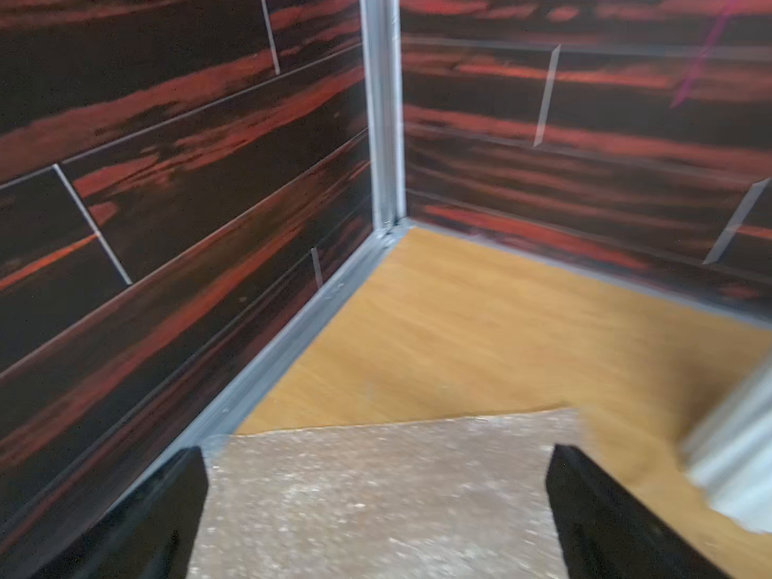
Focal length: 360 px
> The bubble wrap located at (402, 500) — how much sideways and how much up or down to line up? Measure in meters. Use a full sentence.
In its own frame, the gripper should go toward the bubble wrap by 0.033 m right and 0.230 m down.
> Robot self-check: advance 0.07 m in gripper direction; still short of the bubble wrap?
yes
